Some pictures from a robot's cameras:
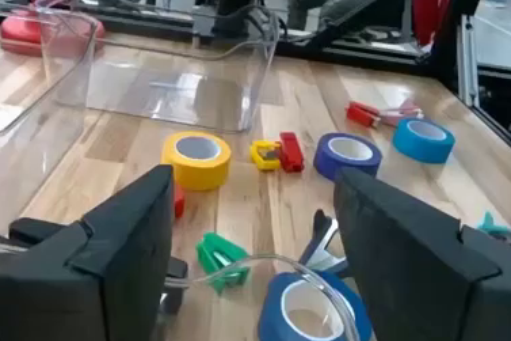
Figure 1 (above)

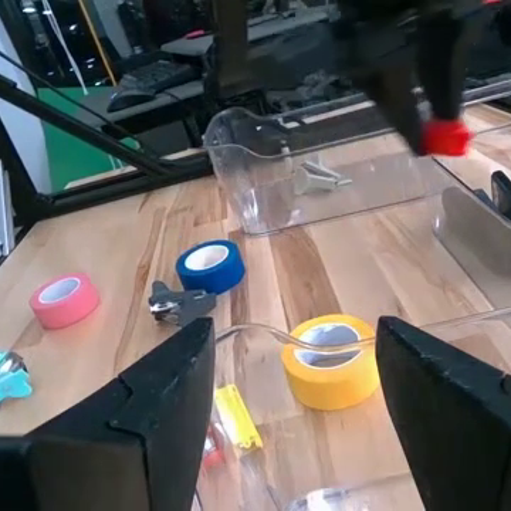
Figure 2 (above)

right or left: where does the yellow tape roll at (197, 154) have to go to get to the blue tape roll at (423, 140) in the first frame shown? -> Right.
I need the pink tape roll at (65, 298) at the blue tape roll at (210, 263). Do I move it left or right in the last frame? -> Right.
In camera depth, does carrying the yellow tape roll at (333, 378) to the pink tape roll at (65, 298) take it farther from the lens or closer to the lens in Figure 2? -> Farther.
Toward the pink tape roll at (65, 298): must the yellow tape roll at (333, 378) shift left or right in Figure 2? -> Left.
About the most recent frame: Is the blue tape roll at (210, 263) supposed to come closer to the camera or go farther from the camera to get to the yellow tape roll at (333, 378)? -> Closer.
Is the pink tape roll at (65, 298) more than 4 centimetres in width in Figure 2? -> Yes.
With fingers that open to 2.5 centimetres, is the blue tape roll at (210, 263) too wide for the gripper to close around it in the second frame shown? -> Yes.
